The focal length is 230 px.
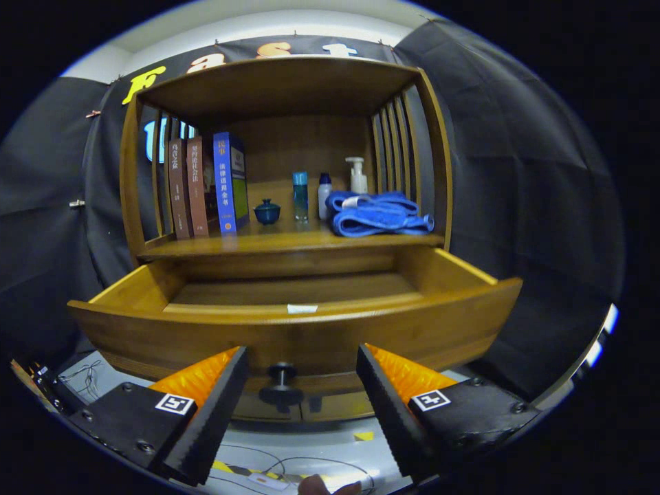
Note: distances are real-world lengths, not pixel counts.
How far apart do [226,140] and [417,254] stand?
0.477 metres

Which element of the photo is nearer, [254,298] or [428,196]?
[254,298]

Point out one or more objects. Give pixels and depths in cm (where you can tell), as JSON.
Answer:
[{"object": "small white tag", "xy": [302, 309]}, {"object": "small dark lidded cup", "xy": [267, 212], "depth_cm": 50.8}, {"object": "dark round knob", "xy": [282, 382]}, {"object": "pump bottle", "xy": [357, 176], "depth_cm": 54.2}, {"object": "blue-capped bottle", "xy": [300, 195], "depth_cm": 53.4}, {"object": "folded blue towel", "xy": [378, 214], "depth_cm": 36.0}]

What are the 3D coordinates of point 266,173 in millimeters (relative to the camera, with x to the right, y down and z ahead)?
(-175, -244, 592)

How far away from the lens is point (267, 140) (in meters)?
0.564

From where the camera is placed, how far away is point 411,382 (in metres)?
0.088

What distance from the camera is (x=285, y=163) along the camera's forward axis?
0.592 meters

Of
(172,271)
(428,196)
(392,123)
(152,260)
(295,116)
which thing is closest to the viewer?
(152,260)

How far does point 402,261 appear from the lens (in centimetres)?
45.6

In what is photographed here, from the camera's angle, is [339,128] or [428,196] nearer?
[339,128]

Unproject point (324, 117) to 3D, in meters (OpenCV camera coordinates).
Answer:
(-0.004, -0.442, 0.565)

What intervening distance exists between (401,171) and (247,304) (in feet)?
1.480

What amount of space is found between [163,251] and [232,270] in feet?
0.568

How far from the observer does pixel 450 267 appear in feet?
0.964

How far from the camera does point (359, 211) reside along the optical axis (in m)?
0.361

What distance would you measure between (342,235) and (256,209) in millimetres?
252

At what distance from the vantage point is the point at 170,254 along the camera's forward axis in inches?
11.42

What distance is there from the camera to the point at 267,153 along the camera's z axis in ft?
1.888
